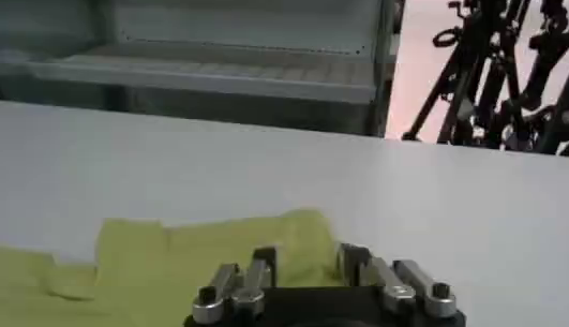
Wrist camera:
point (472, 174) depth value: 0.321 m
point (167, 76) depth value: 0.915 m
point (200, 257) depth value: 0.220 m
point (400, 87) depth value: 1.199 m
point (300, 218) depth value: 0.246 m
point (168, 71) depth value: 0.936 m
